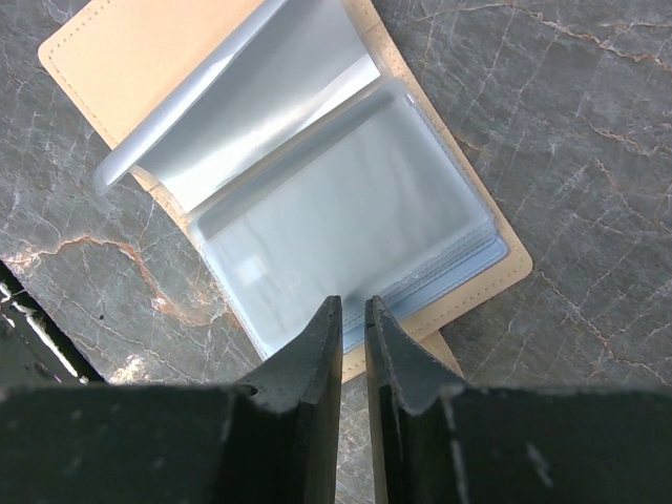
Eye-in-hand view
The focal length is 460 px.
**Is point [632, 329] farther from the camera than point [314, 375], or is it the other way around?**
Point [632, 329].

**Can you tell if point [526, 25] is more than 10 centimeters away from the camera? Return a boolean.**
True

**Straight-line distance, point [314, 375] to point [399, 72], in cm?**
~11.8 centimeters.

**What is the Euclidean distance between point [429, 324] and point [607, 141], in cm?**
~8.7 centimeters.

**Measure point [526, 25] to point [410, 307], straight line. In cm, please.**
~10.5 centimeters.

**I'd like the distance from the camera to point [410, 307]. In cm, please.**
~16.0 centimeters.

